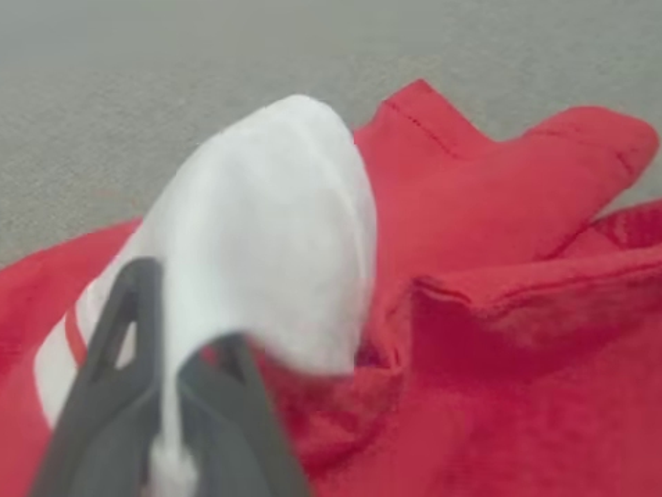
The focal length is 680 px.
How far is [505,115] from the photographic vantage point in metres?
0.336

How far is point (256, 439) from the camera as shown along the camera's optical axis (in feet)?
0.248

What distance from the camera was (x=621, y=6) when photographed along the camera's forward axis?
46.4 centimetres

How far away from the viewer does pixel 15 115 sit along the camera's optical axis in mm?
306

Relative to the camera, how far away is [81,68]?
1.142ft

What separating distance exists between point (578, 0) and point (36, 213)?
1.228 feet

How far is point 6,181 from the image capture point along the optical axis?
26.2cm

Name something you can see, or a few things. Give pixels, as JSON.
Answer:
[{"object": "white fabric", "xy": [274, 240]}]

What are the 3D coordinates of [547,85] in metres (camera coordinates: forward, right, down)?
(0.366, 0.105, -0.082)

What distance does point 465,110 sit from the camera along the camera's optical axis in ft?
1.106

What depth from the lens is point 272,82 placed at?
1.125ft

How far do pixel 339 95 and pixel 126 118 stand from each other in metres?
0.104

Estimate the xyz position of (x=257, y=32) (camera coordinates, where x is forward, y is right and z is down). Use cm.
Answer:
(39.2, -4.2, -12.6)
